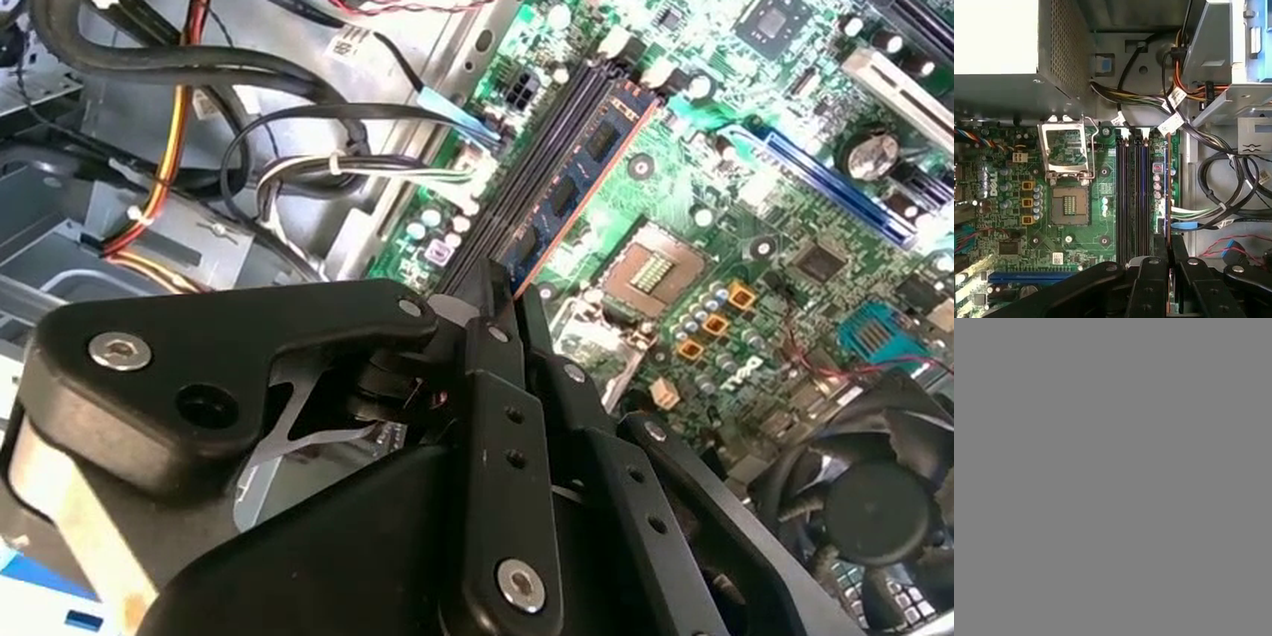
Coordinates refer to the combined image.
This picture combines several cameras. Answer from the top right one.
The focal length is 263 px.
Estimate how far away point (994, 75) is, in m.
0.14
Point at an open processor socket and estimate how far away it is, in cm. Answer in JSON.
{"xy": [1070, 202], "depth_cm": 28.2}
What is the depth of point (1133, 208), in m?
0.28
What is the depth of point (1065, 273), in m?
0.28
